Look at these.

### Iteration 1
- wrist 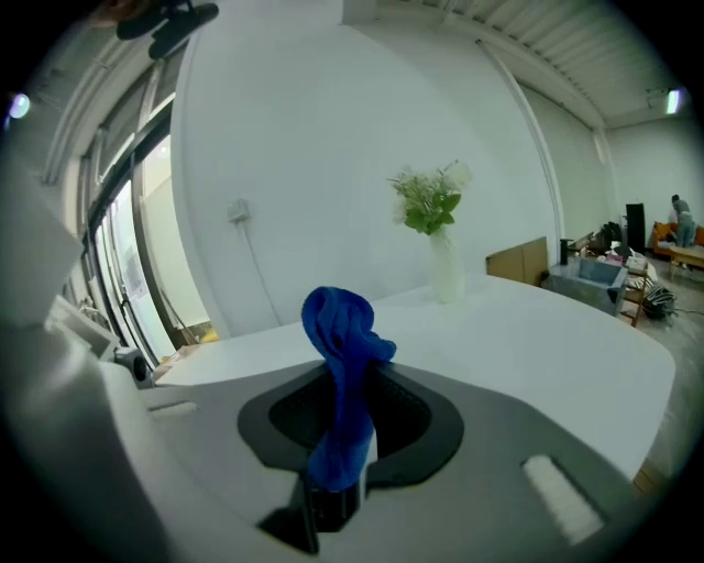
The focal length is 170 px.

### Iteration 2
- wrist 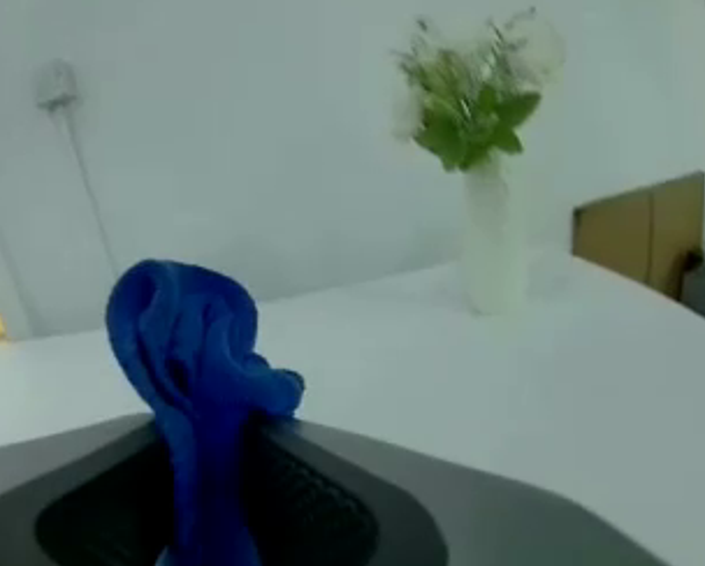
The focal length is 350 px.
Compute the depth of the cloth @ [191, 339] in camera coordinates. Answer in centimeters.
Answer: approx. 9.5cm
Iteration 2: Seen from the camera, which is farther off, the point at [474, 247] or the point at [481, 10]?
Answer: the point at [481, 10]
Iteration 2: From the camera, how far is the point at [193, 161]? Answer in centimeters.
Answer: approx. 59.9cm
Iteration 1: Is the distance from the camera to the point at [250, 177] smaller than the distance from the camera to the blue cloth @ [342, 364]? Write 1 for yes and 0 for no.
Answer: 0
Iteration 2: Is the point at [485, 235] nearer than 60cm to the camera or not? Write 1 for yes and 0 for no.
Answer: 1
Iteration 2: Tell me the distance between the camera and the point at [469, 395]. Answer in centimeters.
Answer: approx. 33.5cm
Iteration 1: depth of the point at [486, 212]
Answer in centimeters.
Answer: approx. 66.8cm
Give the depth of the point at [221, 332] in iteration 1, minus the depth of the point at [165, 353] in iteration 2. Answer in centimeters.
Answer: 60.5cm
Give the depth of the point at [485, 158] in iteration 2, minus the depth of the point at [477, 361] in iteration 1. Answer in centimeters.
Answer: 16.6cm
